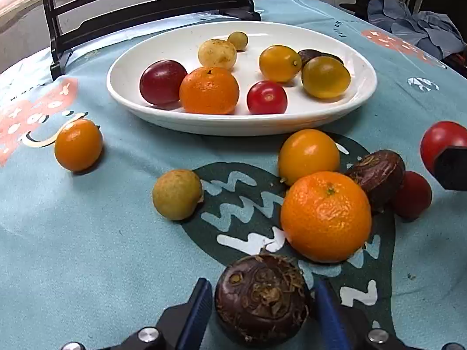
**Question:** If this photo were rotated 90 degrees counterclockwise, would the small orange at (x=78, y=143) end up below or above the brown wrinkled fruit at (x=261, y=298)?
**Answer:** below

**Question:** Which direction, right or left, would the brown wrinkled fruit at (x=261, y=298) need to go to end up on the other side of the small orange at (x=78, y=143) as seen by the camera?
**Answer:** left

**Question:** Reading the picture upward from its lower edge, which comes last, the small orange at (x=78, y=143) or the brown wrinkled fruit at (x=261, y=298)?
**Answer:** the small orange

